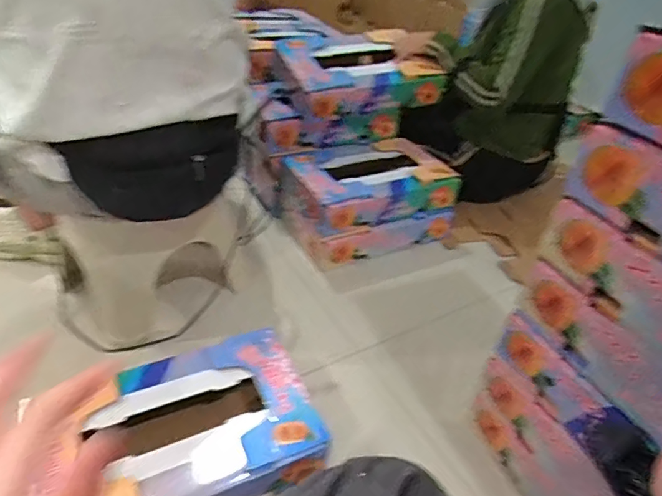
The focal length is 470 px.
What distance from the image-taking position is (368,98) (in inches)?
47.91

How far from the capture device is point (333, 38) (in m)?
1.47

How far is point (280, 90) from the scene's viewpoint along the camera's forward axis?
1.18 m

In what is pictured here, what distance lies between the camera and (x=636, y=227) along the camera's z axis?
50.1 centimetres

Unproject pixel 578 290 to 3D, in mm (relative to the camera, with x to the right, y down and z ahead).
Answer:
(311, 53, 592)

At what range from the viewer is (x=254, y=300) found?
106.1 cm

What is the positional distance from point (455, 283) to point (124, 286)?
0.71 metres

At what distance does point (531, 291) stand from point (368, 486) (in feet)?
1.14

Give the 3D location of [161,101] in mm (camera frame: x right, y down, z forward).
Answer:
(-245, -211, 683)

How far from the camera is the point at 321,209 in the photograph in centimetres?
106.7

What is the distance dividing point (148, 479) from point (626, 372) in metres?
0.62

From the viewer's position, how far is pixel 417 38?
4.083ft

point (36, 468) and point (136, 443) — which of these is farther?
point (136, 443)

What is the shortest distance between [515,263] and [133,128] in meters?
0.94

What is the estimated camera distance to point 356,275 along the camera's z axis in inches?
46.01

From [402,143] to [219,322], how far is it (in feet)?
2.35

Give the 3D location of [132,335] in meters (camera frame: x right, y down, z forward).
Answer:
(-0.381, 0.168, 0.907)

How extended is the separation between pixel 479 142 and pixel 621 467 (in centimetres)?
122.7

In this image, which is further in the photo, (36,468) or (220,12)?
(220,12)

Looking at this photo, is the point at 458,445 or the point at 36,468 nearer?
the point at 36,468

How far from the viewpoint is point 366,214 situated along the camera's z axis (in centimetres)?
121.1

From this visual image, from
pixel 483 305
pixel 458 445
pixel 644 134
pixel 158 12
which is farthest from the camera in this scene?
pixel 483 305

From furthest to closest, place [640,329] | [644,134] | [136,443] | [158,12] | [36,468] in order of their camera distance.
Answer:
1. [136,443]
2. [158,12]
3. [640,329]
4. [644,134]
5. [36,468]
